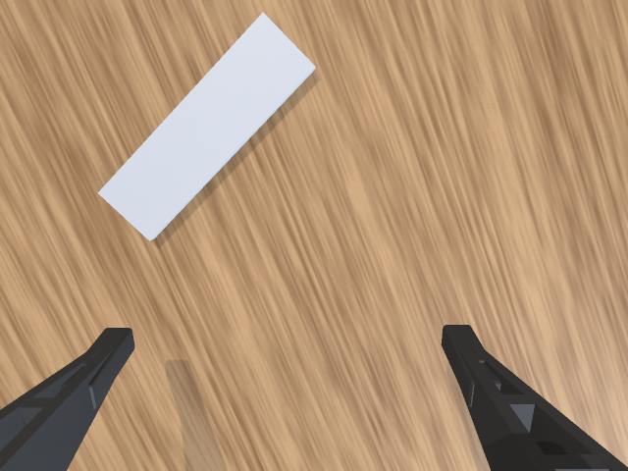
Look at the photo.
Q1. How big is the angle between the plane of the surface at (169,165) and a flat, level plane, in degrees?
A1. 0°

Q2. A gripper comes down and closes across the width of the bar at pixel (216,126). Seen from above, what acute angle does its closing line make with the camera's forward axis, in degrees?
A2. 45°

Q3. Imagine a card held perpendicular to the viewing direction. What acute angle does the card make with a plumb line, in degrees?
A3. 81°

